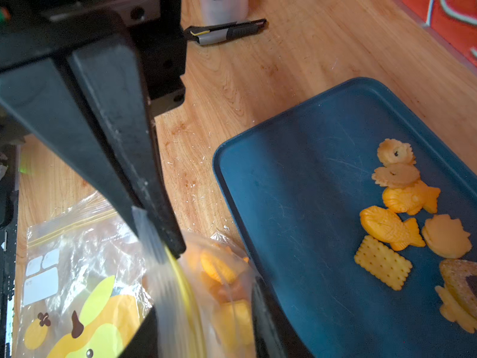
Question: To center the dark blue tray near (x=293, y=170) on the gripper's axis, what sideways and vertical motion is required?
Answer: Right 4.1 inches, down 1.2 inches.

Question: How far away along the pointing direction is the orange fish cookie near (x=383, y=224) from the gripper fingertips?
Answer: 4.4 inches.

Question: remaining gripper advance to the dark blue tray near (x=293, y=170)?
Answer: 7.2 inches.

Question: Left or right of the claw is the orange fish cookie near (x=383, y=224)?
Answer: Right.

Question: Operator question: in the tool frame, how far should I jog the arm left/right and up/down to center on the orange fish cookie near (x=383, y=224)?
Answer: Right 7.1 inches, down 2.2 inches.

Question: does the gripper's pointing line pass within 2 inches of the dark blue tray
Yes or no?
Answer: No.

